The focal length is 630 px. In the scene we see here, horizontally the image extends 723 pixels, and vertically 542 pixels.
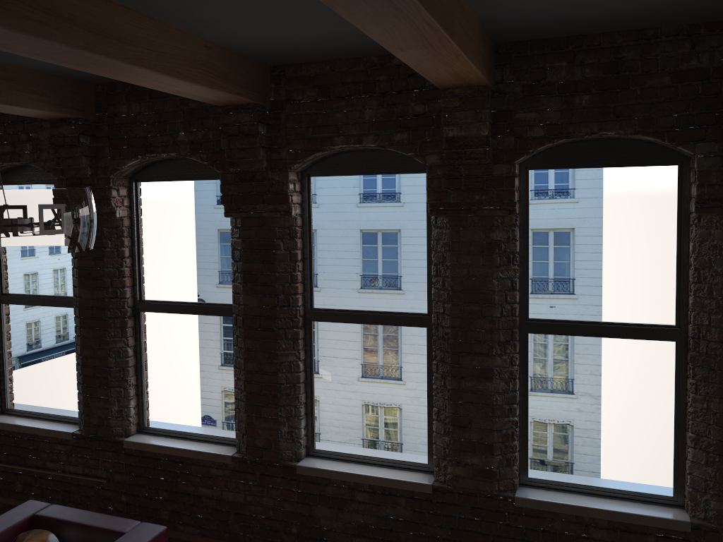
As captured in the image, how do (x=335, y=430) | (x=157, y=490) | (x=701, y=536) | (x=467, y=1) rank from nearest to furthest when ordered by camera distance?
1. (x=467, y=1)
2. (x=701, y=536)
3. (x=335, y=430)
4. (x=157, y=490)

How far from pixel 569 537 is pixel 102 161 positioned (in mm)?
4054

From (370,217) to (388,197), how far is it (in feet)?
0.61

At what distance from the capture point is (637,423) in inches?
145

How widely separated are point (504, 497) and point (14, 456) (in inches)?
158

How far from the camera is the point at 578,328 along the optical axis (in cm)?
376

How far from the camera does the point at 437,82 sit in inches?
134

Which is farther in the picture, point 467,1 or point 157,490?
point 157,490

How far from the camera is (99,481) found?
4877 millimetres

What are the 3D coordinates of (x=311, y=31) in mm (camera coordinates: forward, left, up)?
(3320, 268, 1119)

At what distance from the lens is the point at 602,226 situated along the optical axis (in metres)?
3.71

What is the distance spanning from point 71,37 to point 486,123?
2.11 m

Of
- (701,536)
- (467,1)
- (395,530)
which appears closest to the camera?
(467,1)

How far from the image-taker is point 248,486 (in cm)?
444

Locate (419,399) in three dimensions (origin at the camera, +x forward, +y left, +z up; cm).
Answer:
(415, -39, -105)

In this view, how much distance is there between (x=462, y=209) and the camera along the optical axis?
380cm

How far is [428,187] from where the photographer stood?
382 centimetres

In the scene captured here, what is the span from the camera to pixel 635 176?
363 cm

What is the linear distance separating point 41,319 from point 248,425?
216 centimetres

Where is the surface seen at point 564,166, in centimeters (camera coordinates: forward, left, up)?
(375, -122, 46)

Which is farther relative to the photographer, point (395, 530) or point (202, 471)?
point (202, 471)

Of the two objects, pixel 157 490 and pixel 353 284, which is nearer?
pixel 353 284

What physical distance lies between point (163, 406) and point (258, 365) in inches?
41.7
